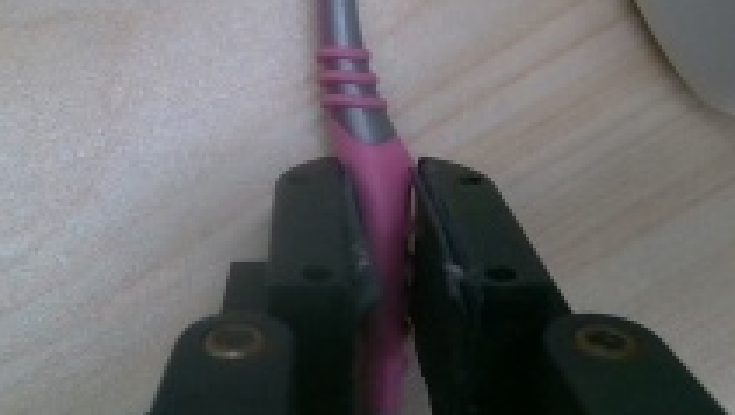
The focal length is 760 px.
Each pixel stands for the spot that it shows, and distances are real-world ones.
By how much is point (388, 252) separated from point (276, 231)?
18mm

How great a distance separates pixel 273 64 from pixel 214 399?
0.065m

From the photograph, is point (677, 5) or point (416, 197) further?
point (677, 5)

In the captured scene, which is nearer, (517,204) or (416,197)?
(416,197)

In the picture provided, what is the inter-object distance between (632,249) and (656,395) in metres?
0.063

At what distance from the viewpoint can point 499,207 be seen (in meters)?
0.087

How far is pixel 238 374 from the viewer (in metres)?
0.065

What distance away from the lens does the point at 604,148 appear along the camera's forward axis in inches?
4.91

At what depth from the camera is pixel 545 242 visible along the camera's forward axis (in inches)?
4.81

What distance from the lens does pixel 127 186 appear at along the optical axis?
110 mm

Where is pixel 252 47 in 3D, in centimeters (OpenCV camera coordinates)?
(-1.8, -2.5, 11.4)

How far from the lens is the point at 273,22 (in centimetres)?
11.5

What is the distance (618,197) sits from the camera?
125 millimetres

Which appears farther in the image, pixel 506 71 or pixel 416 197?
pixel 506 71

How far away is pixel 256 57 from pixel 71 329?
0.049 m

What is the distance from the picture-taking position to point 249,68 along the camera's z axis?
0.374ft

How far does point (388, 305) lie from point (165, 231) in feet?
0.123

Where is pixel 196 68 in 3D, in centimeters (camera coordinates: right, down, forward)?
(-2.6, -2.1, 11.3)

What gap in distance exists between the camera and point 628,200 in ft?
0.411

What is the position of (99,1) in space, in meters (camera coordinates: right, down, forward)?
(-0.041, -0.031, 0.110)
